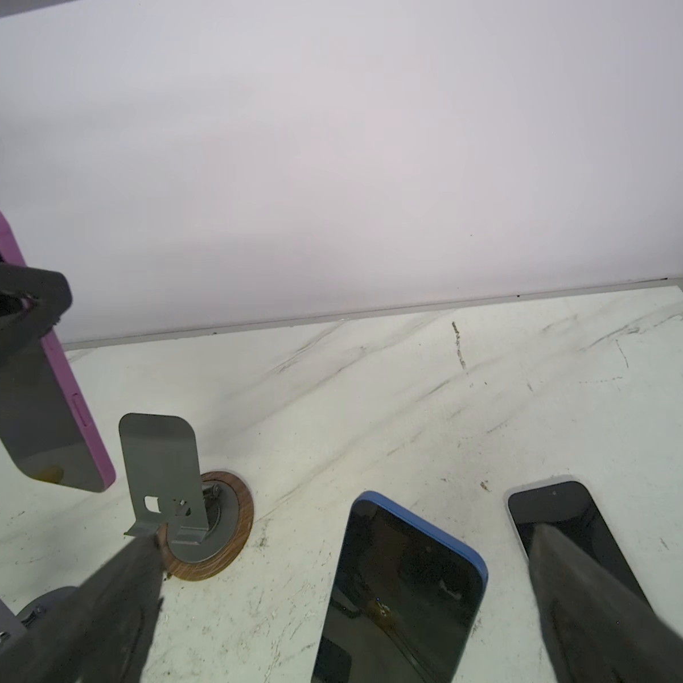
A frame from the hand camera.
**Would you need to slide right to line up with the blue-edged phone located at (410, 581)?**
Yes

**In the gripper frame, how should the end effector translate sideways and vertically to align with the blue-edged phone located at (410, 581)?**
3.4 centimetres right; 10.0 centimetres down

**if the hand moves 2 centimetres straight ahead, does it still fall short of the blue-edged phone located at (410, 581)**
Yes

